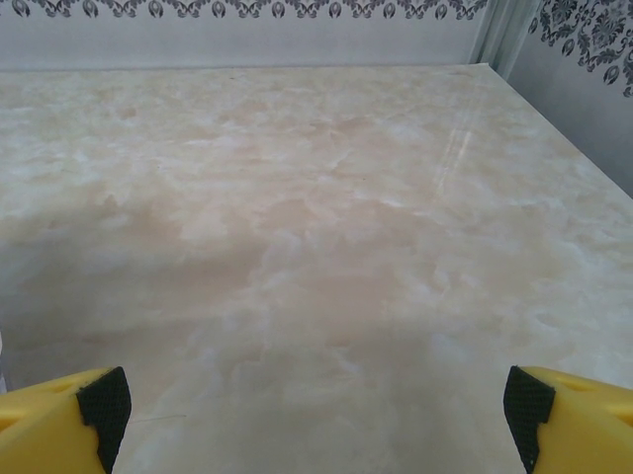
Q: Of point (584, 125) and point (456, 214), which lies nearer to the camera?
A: Point (456, 214).
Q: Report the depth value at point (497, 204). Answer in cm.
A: About 27.1 centimeters.
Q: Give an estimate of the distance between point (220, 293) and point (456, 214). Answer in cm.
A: About 16.2 centimeters.
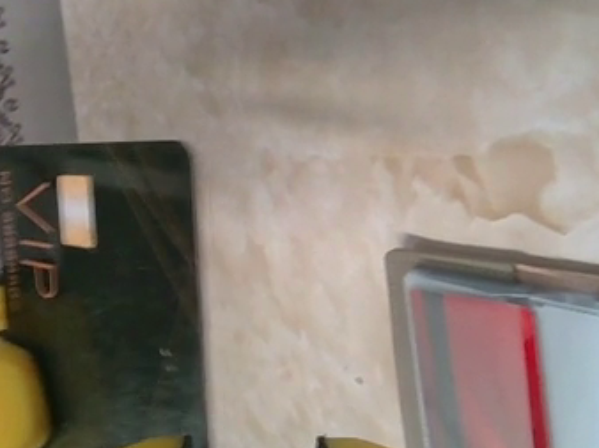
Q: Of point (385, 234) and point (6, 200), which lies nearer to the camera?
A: Point (6, 200).
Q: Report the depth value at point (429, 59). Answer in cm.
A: About 23.3 centimeters.
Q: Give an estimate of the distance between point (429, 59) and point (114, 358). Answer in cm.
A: About 16.4 centimeters.
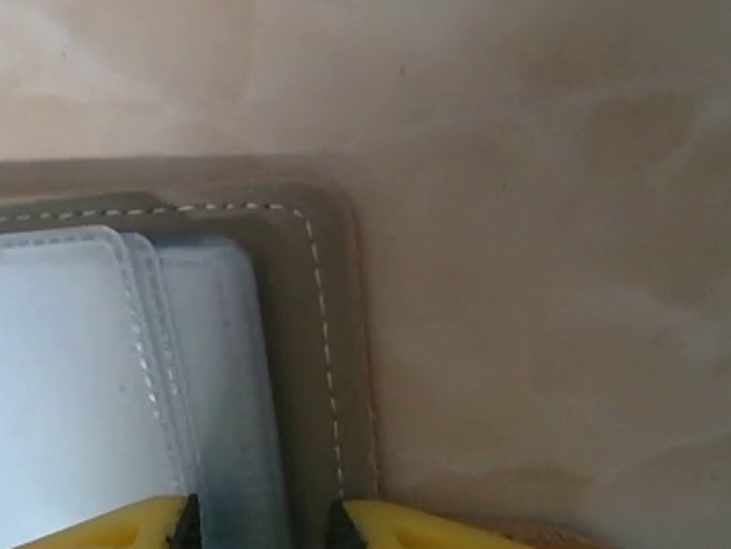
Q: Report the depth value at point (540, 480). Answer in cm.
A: About 9.1 centimeters.
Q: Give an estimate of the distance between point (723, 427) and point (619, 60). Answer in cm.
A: About 3.8 centimeters.
